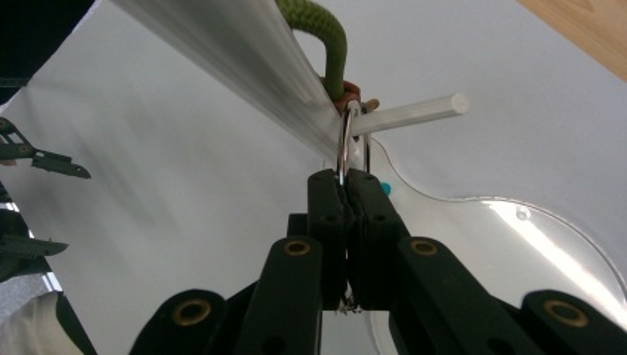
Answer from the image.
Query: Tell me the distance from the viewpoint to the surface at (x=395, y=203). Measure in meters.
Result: 0.253 meters from the camera.
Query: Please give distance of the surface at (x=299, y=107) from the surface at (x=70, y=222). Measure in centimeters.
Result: Approximately 38.3 centimeters.
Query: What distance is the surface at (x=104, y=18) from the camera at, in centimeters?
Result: Roughly 36.5 centimeters from the viewpoint.
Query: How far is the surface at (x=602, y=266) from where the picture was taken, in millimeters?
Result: 218 millimeters from the camera.
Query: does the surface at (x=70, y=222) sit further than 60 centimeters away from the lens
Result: no
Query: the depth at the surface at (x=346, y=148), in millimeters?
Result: 114 millimeters from the camera.
